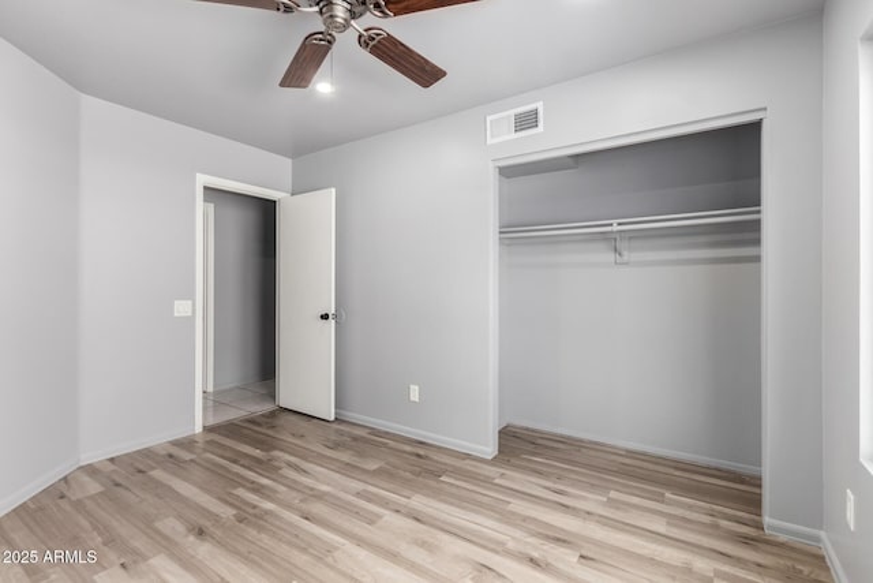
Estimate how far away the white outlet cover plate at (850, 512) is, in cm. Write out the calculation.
Endpoints: (850, 489), (850, 531)
True span: about 15.4 cm
Span in the image = 531 - 489 = 42 px
Focal length: about 420 px
Depth = focal length * true span / span in the image = 420 * 15.4 / 42 = 154.0 cm
